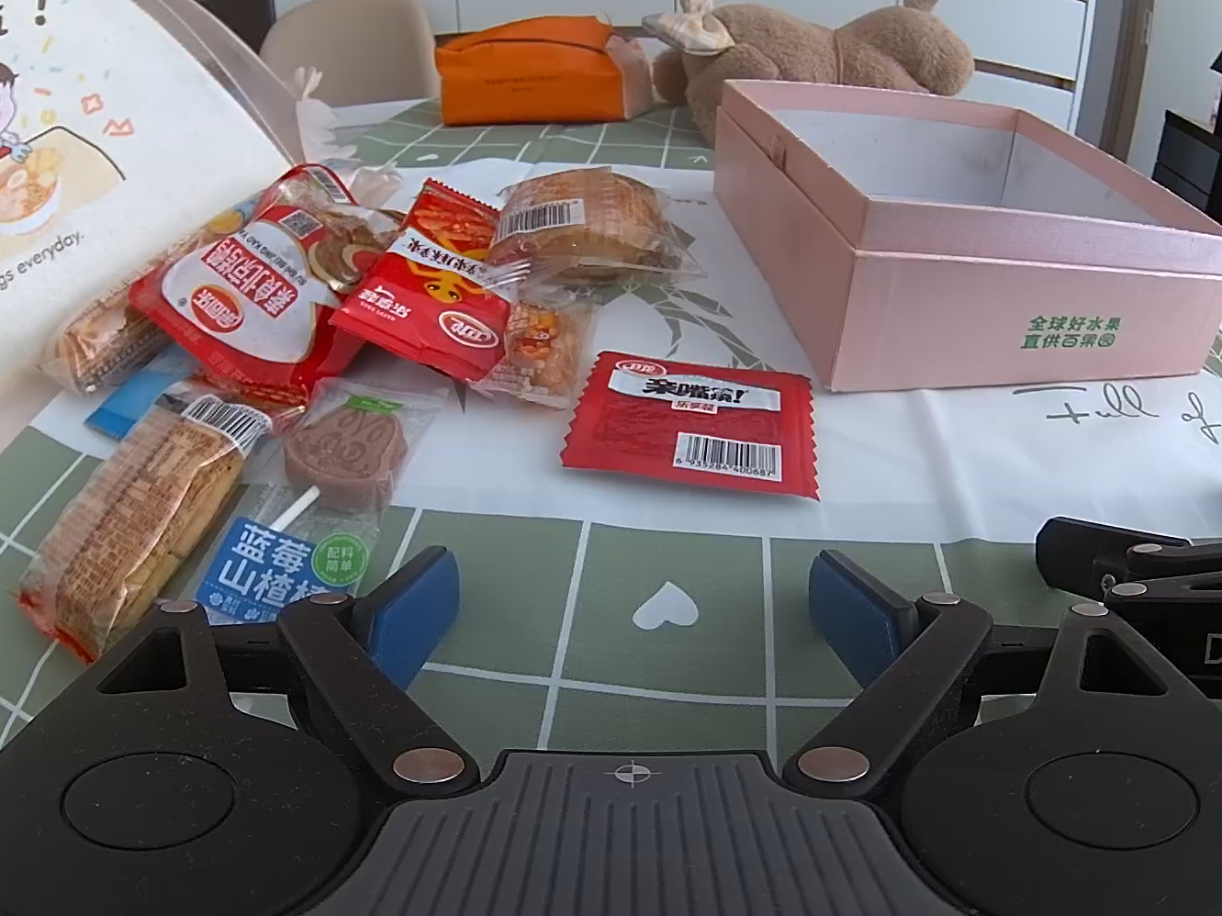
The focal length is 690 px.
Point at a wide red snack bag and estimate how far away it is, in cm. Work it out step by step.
Location: (676, 421)
Opposite edges: (577, 409), (813, 437)
Span in pixels = sqrt((813 - 577)**2 + (437 - 409)**2) = 238 px
True span ~ 7.1 cm
Distance from the camera = focal length * true span / span in pixels = 690 * 7.1 / 238 = 20.6 cm
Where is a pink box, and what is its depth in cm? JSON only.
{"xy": [926, 240], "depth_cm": 19.1}
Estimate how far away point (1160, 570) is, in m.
0.109
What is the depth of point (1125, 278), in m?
0.201
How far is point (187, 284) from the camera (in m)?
0.206
